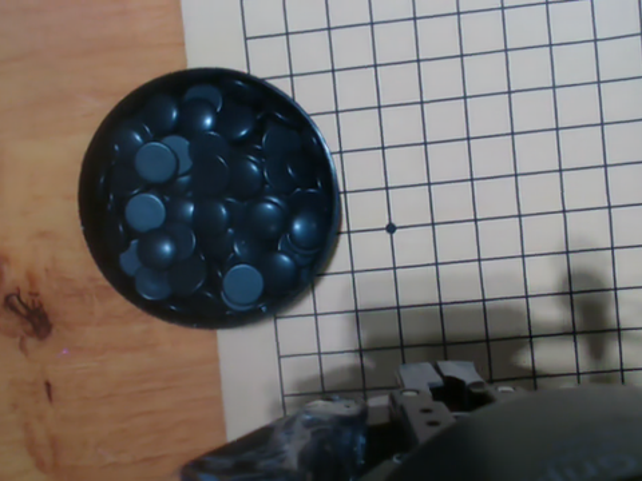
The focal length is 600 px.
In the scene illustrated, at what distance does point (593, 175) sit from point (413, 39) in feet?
0.40

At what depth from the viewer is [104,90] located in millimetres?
351

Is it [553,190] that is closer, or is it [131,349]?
[553,190]

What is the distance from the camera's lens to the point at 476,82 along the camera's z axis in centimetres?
33.3

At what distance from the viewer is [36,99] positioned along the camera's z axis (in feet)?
1.17

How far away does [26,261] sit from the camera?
14.16 inches

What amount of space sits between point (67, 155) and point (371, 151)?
17.5cm

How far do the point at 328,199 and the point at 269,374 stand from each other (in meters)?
0.11

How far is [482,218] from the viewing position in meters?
0.34

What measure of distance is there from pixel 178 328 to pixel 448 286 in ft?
0.52

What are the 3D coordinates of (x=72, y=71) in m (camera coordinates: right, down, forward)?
(-0.142, -0.097, 0.353)

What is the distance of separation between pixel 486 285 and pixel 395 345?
0.06 meters

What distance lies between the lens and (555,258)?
1.092 ft

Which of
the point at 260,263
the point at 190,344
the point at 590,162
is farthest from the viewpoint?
the point at 190,344

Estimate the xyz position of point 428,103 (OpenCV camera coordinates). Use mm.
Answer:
(60, -76, 336)

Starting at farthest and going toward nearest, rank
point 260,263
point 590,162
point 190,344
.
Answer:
point 190,344 → point 590,162 → point 260,263

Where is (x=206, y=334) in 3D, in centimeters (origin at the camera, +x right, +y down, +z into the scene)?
(-6.6, 5.5, 35.2)

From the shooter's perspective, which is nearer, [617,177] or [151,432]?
[617,177]

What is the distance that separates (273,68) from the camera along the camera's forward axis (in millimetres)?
342

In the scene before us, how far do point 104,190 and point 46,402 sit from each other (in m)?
0.14

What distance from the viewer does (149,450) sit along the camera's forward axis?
0.36 metres

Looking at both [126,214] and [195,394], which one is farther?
[195,394]

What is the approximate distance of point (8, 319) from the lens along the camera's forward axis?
1.188 ft
